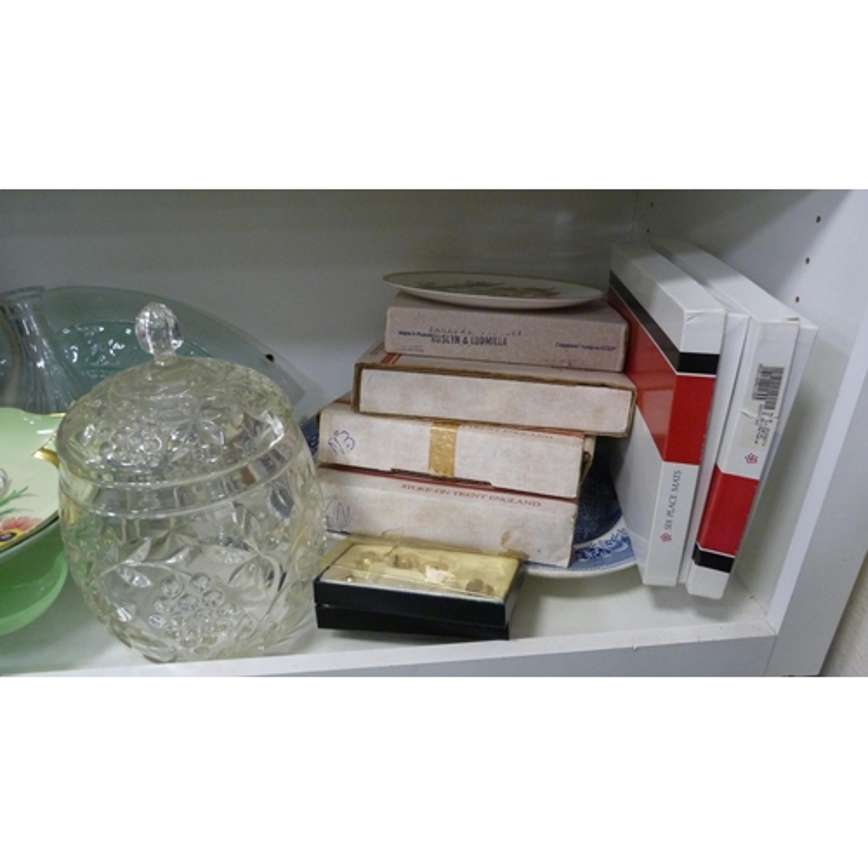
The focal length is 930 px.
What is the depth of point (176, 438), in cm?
60.5
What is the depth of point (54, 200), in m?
0.811
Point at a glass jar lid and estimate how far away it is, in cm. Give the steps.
Pixel: (176, 420)
Opposite edges: (61, 426), (290, 415)
Apparent size = √((290 - 61)² + (426 - 415)²) = 229 px
Real size ≈ 15.2 cm
Depth = focal length × real size / apparent size = 930 × 15.2 / 229 = 61.7 cm
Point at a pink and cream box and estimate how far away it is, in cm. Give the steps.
Pixel: (492, 393)
Opposite edges: (353, 382), (631, 407)
Apparent size = √((631 - 353)² + (407 - 382)²) = 279 px
Real size ≈ 19.9 cm
Depth = focal length × real size / apparent size = 930 × 19.9 / 279 = 66.3 cm
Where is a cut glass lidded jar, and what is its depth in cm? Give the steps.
Pixel: (190, 506)
Opposite edges: (141, 311), (228, 655)
Apparent size = √((228 - 141)² + (655 - 311)²) = 355 px
Real size ≈ 23.8 cm
Depth = focal length × real size / apparent size = 930 × 23.8 / 355 = 62.3 cm
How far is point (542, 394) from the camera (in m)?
0.653
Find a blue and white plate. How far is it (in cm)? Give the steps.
Pixel: (594, 556)
Opposite edges: (530, 575), (631, 544)
Apparent size = √((631 - 530)² + (575 - 544)²) = 106 px
Real size ≈ 7.8 cm
Depth = focal length × real size / apparent size = 930 × 7.8 / 106 = 68.4 cm
